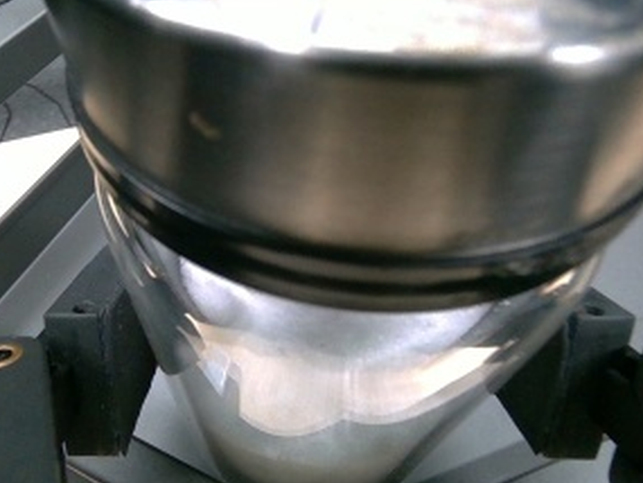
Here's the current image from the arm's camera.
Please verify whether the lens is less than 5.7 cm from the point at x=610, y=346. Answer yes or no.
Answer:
no
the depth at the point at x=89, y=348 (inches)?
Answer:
2.7 in
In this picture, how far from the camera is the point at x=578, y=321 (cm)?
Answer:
7.5 cm
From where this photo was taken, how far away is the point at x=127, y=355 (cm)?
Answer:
7.5 cm
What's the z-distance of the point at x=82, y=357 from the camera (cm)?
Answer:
6.8 cm
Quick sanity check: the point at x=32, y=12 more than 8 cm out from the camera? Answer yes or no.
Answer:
yes
